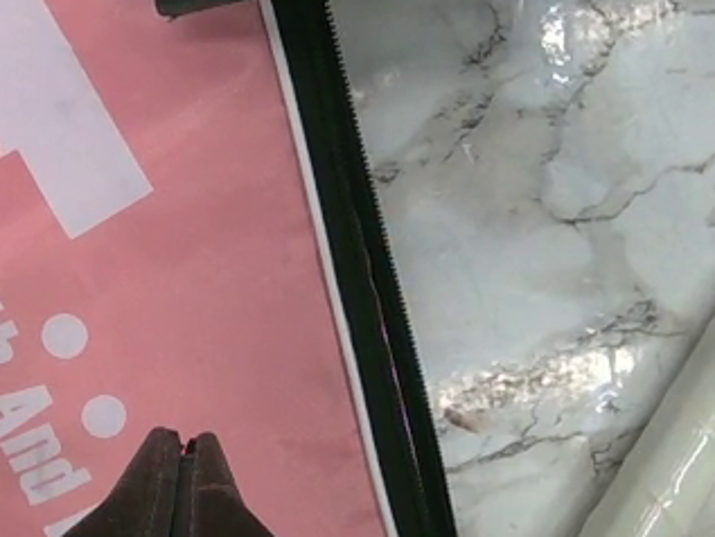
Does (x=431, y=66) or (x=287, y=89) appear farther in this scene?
(x=431, y=66)

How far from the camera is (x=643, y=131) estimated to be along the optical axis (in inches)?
11.49

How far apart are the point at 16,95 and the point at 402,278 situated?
125mm

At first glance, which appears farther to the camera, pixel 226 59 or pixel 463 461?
pixel 463 461

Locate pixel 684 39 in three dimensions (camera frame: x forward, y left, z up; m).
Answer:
(0.293, -0.098, 0.069)

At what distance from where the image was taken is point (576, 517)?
0.967 ft

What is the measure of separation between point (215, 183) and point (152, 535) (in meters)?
0.148

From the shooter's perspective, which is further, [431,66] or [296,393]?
[431,66]

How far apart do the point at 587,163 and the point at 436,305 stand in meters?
0.064

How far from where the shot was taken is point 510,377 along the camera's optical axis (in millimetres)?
287

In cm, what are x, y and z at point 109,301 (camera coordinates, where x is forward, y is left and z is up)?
(23.0, 6.6, -0.9)

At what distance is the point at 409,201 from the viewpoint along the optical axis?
27.6 cm

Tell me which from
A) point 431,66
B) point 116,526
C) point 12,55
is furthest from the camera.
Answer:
point 431,66

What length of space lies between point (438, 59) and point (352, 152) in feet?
0.206

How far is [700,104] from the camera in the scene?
0.295 m

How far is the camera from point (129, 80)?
22.5 cm

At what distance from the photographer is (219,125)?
229 mm

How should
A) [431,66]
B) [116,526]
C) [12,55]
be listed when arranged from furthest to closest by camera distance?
1. [431,66]
2. [12,55]
3. [116,526]

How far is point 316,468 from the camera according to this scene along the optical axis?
0.789 feet

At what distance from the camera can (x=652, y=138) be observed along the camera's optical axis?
29.2 centimetres

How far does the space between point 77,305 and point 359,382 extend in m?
0.078

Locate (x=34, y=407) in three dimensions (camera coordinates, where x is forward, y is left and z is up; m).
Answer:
(0.233, 0.089, -0.038)

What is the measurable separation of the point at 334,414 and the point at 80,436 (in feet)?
0.231
